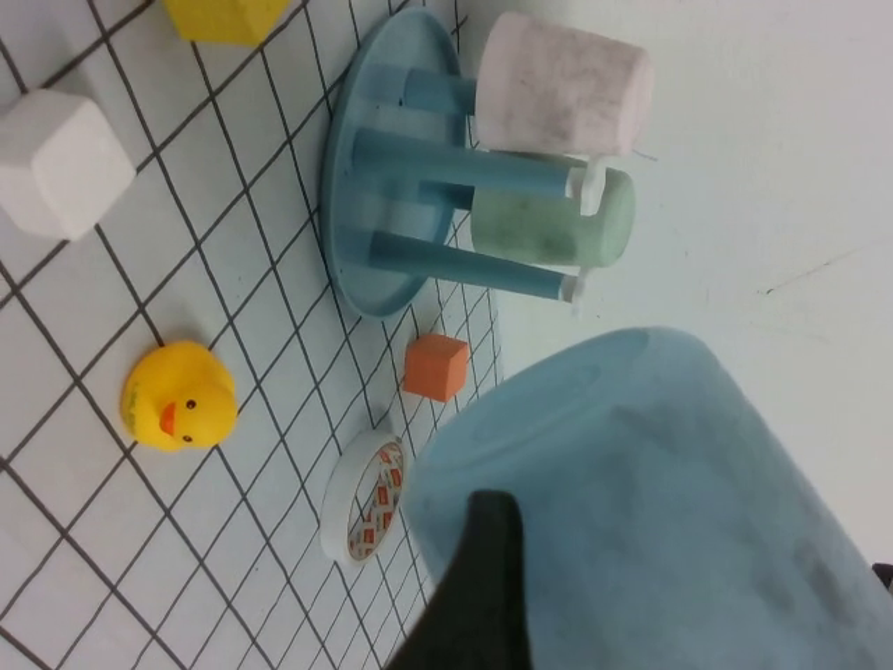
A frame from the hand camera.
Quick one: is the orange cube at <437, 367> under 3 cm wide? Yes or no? No.
